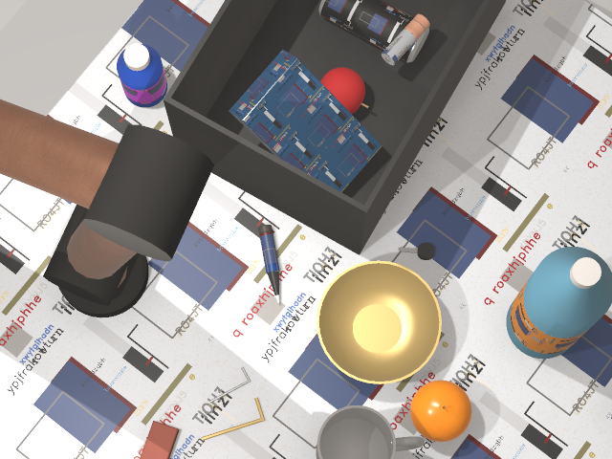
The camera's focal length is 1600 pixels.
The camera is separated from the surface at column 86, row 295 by 6.1 feet.
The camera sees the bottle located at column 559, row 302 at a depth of 5.6 feet.
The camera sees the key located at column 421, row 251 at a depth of 6.5 feet.
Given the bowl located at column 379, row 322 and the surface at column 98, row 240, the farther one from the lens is the bowl located at column 379, row 322.
